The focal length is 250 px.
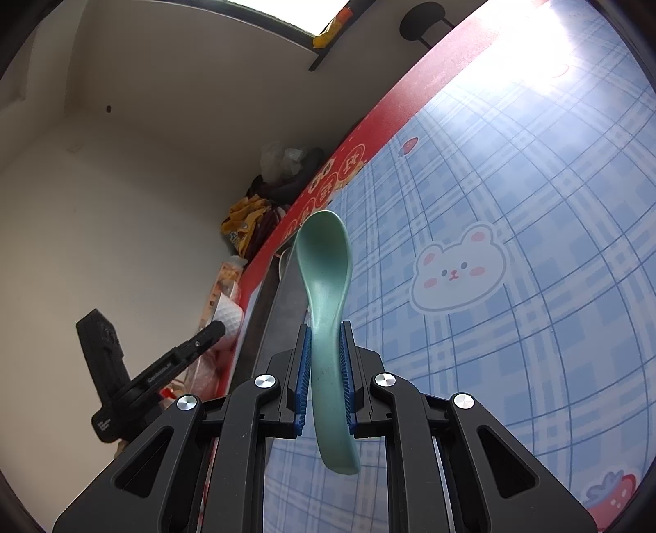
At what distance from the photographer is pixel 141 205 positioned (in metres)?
0.950

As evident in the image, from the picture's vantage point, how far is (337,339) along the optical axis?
11.4cm

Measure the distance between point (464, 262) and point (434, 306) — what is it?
0.101 feet

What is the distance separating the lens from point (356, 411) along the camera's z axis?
70 millimetres

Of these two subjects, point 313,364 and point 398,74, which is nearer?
point 313,364

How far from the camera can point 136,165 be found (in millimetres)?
1007

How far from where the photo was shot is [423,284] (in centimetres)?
14.9

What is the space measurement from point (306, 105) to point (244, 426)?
4.200 feet

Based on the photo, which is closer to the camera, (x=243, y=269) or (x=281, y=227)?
(x=281, y=227)

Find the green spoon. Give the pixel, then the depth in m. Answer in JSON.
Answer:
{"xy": [325, 287], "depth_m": 0.139}

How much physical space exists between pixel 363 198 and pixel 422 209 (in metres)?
0.114

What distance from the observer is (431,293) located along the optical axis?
5.52 inches

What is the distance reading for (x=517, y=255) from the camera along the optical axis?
97mm

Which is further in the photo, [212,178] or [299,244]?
[212,178]

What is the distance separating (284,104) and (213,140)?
466mm

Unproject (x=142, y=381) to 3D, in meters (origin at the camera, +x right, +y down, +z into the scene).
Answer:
(-0.152, 0.091, 0.157)

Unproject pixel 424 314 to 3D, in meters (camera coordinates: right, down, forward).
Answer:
(0.059, 0.024, 0.139)

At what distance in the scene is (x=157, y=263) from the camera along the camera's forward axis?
900 millimetres
